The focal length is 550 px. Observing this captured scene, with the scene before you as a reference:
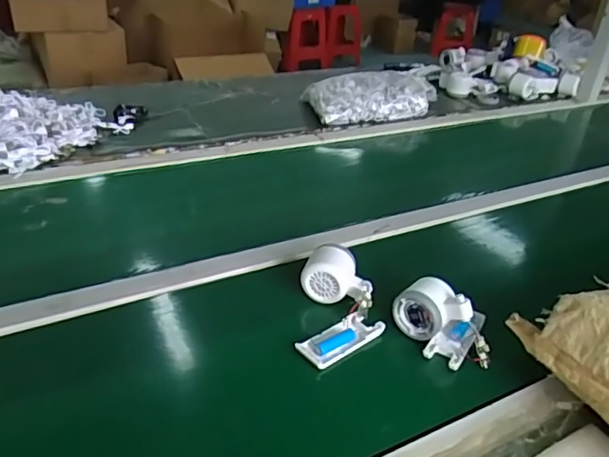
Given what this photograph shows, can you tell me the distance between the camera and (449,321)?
2.069 feet

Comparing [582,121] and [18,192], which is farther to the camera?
[582,121]

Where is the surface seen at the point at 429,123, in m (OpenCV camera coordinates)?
(0.295, -0.247, 1.300)

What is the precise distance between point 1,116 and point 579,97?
1326 mm

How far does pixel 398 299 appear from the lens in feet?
2.062

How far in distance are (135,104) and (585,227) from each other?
51.05 inches

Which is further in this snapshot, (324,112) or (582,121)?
(582,121)

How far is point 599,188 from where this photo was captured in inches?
60.79

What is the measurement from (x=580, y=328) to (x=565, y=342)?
0.77 inches

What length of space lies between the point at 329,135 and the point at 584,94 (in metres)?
0.750

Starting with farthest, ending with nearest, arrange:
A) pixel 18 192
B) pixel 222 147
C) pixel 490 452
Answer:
pixel 222 147 > pixel 18 192 > pixel 490 452

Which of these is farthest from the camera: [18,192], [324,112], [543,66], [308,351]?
[543,66]

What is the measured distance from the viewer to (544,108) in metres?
1.472

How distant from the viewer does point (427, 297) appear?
1.980ft

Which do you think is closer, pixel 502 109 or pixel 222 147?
pixel 222 147

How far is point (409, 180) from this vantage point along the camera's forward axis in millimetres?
1326

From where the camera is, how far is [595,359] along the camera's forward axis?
0.495 m

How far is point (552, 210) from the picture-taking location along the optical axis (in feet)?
5.656

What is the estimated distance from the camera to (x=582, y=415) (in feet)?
1.757

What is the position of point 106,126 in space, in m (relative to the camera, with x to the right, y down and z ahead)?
(-0.377, -0.193, 1.053)

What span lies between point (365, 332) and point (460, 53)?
3.925ft

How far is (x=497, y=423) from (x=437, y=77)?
111.5cm

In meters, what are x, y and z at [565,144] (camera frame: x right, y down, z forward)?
(0.723, -0.234, 1.534)
